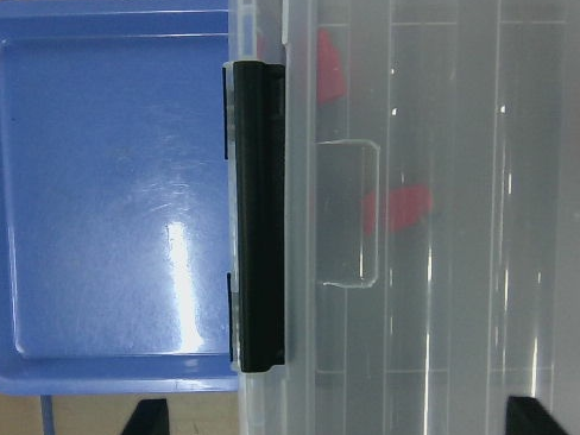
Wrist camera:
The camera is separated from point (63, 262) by 0.497 m.
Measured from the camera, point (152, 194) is 0.489 m away.
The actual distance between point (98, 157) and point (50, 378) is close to 0.196 m.
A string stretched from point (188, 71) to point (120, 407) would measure 0.309 m.
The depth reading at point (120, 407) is 0.509 m.
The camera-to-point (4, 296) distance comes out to 0.495 m.
